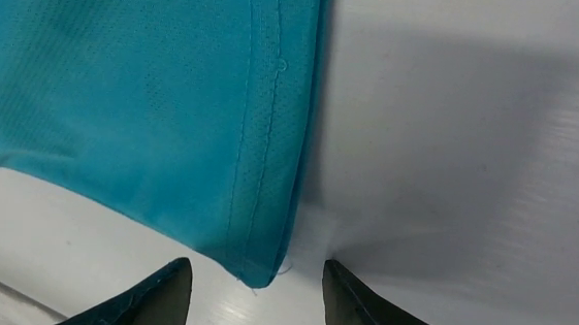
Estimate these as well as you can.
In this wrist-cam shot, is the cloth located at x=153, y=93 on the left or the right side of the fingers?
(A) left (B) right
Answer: (A) left
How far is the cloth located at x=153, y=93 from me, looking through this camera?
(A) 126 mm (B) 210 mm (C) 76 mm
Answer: (A) 126 mm
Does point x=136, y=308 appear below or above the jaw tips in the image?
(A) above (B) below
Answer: (B) below
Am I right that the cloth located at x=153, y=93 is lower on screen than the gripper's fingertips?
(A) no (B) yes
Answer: (A) no
